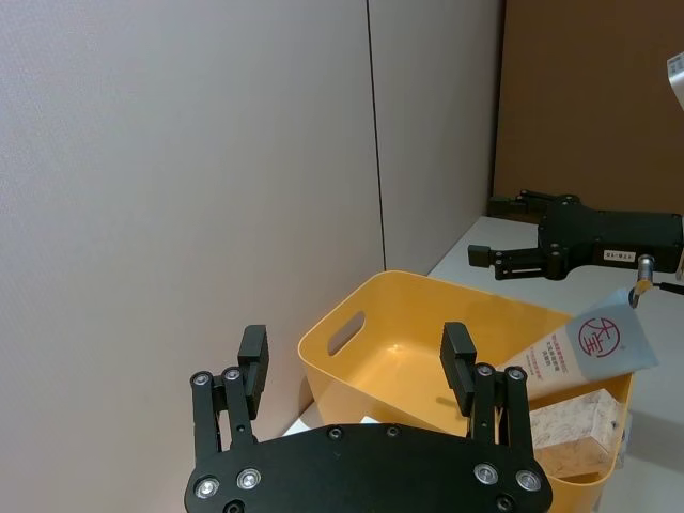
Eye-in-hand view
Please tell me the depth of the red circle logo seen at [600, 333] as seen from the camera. Maybe 392 mm.
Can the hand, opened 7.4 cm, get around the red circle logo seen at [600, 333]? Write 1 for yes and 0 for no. 1
